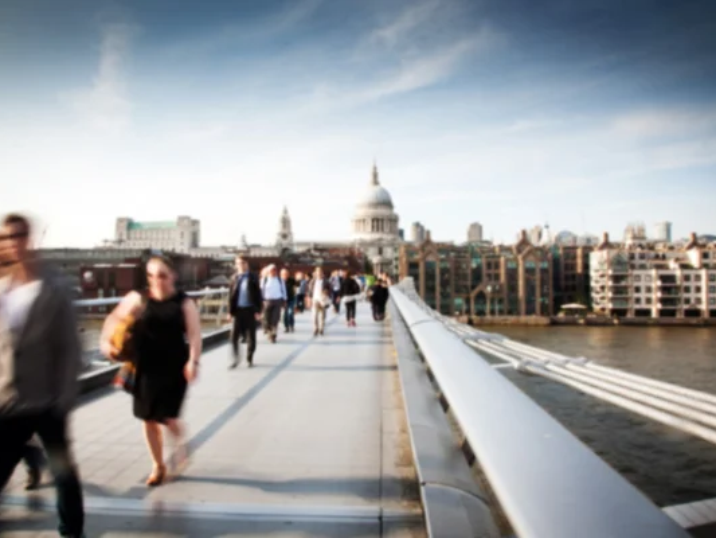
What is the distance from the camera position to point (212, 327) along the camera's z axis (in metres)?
11.2

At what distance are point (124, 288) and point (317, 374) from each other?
38.2 meters

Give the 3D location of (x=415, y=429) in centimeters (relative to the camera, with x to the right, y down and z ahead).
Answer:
(25, 71, 297)

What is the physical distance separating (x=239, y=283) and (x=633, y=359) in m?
46.8

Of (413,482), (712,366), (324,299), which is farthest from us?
(712,366)

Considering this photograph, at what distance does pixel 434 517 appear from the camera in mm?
1758

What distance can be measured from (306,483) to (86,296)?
53.5m

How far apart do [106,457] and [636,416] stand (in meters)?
25.8

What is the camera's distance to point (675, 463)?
19.7 metres

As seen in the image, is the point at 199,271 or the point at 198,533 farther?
the point at 199,271

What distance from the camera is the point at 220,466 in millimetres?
3683

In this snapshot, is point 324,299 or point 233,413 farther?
point 324,299

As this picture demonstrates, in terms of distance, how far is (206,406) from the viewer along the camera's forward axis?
17.6 feet

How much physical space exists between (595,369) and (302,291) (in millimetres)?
15336

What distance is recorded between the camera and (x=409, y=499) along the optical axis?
309 centimetres

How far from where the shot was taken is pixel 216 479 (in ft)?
11.2

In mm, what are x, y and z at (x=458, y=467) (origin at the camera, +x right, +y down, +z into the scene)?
(350, 688, 2335)

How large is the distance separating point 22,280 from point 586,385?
2715mm

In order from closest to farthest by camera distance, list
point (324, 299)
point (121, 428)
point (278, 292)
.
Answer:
point (121, 428)
point (278, 292)
point (324, 299)

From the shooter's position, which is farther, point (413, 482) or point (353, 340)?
point (353, 340)

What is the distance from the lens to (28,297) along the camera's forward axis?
251 cm

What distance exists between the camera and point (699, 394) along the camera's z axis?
265cm

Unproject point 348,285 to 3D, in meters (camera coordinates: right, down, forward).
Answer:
(-0.22, 0.40, 15.83)
